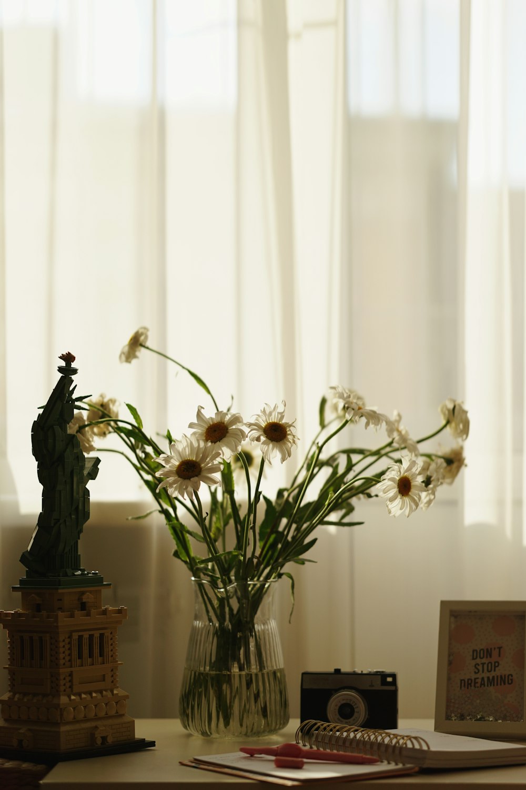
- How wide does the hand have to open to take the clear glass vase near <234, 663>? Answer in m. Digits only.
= 0.105
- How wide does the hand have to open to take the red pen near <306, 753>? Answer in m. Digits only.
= 0.009
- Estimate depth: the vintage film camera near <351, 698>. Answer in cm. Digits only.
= 150.9
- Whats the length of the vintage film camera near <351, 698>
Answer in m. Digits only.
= 0.105
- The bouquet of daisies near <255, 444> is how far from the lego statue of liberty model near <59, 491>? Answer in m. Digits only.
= 0.282
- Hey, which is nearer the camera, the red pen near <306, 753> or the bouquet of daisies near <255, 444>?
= red pen
